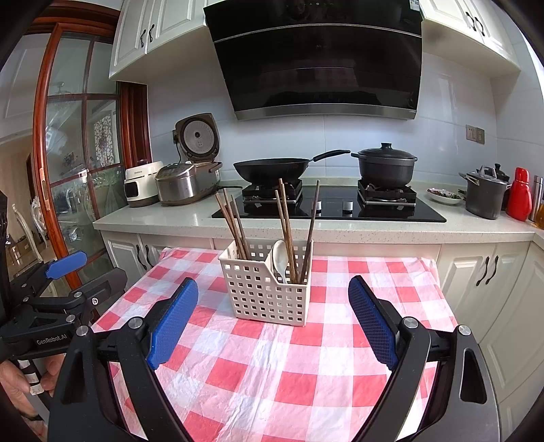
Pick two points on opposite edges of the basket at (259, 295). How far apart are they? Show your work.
Physical size ≈ 15.9 cm
Edge pixels: (263, 321), (266, 239)
Size in the image = sqrt((266 - 263)^2 + (321 - 239)^2) = 82 px
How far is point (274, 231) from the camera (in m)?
0.580
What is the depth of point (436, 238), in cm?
47.1
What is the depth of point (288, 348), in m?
0.319
